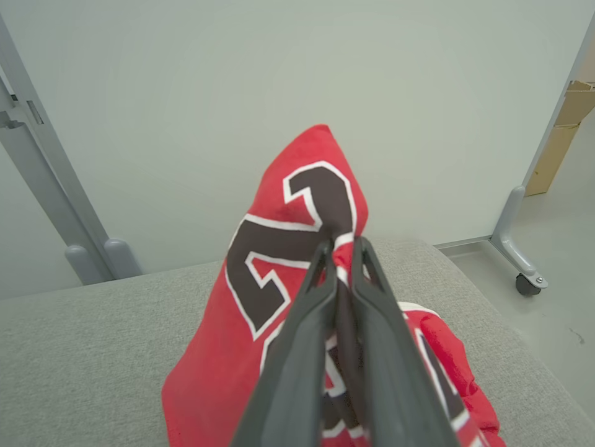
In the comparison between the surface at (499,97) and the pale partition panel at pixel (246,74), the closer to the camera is the pale partition panel at pixel (246,74).
